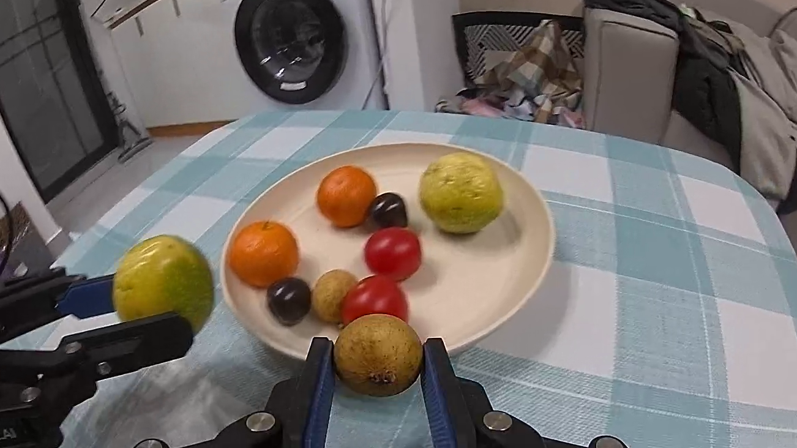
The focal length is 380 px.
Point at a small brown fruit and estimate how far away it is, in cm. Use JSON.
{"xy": [377, 351], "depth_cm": 11.2}
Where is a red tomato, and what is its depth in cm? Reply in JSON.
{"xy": [394, 254], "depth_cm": 20.5}
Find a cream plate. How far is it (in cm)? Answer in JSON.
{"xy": [472, 282], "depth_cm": 21.3}
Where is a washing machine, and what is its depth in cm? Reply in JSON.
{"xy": [295, 0], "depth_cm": 104.4}
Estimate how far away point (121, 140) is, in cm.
202.6
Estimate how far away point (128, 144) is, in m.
2.087
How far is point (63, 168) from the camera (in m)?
1.733
